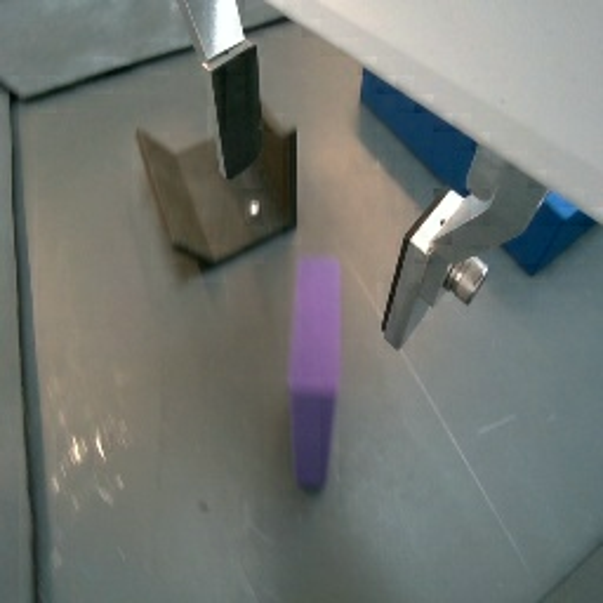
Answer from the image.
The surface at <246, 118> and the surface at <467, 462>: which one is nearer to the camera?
surface at <246, 118>
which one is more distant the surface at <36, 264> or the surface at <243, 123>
surface at <36, 264>
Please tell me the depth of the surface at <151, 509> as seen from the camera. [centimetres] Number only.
22.3
